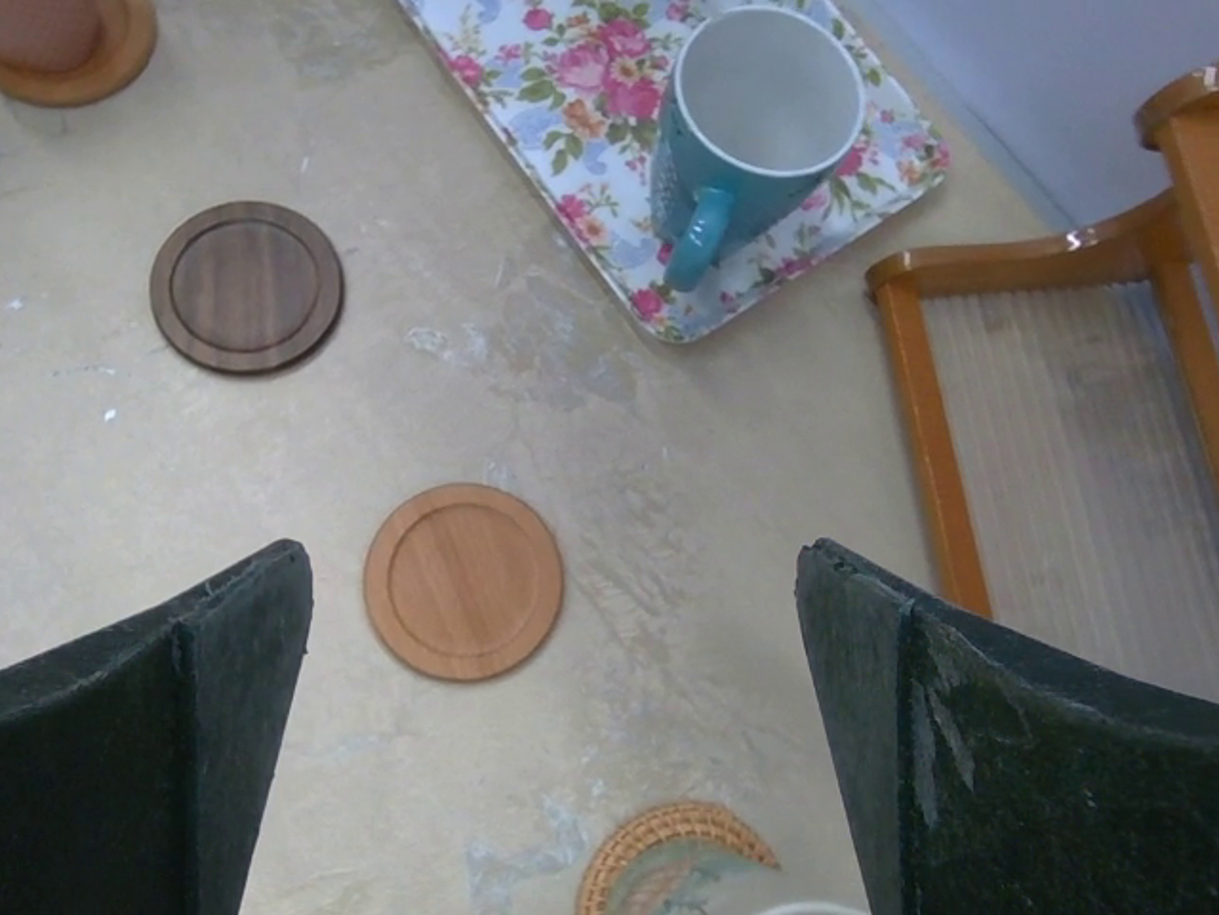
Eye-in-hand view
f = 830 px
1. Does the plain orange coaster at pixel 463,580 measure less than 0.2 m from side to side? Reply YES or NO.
YES
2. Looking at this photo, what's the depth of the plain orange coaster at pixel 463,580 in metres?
0.377
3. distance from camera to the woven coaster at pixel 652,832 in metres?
0.365
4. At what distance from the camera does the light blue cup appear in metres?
0.379
